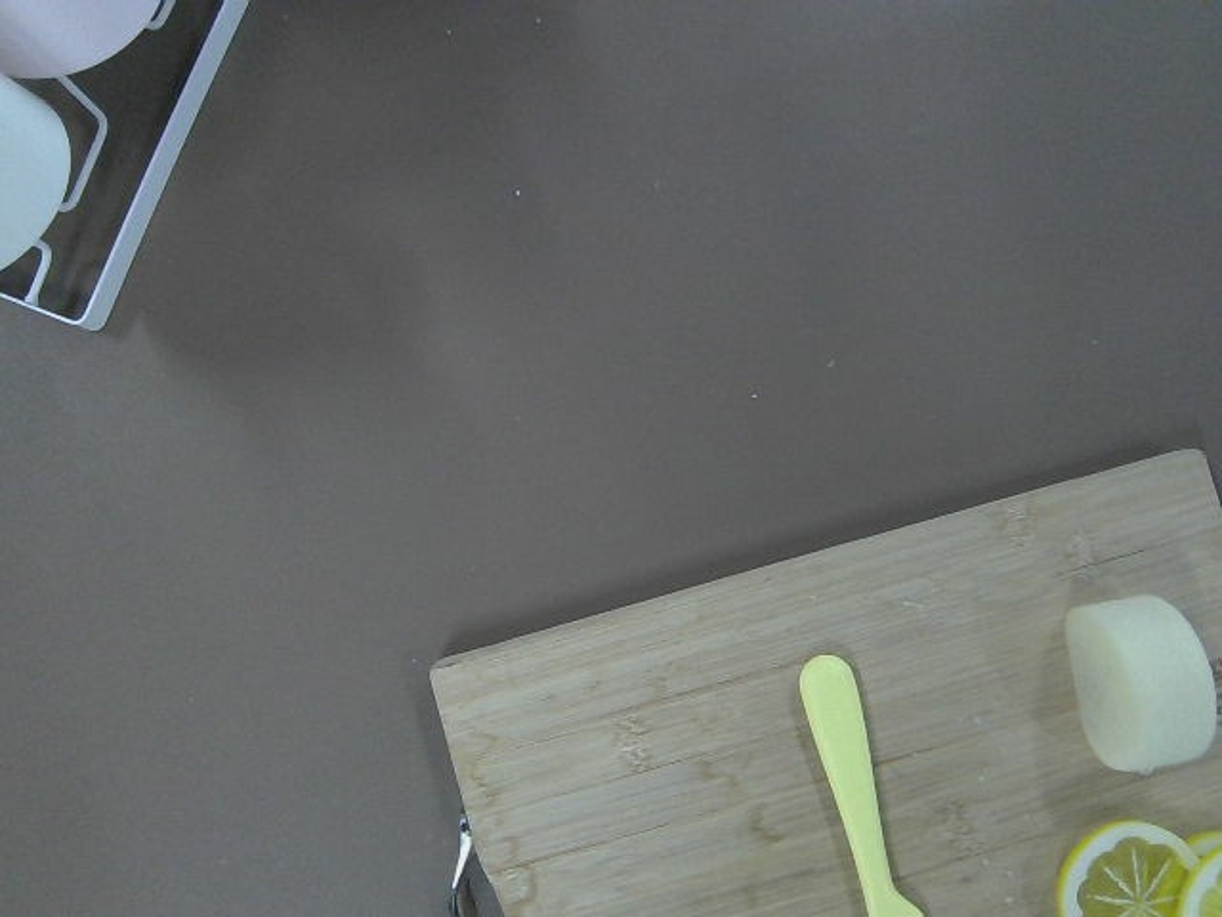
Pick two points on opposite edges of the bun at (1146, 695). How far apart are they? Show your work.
True size: about 6.3 cm
Opposite edges: (1128, 598), (1160, 769)
Size in pixels = sqrt((1160 - 1128)^2 + (769 - 598)^2) = 174 px
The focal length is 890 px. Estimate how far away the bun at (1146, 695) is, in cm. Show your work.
Depth = focal length * true size / size in pixels = 890 * 6.3 / 174 = 32.2 cm
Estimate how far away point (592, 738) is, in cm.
35.6
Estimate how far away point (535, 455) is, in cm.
37.6
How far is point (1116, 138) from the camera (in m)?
0.386
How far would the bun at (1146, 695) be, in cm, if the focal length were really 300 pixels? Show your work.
Depth = focal length * true size / size in pixels = 300 * 6.3 / 174 = 10.9 cm
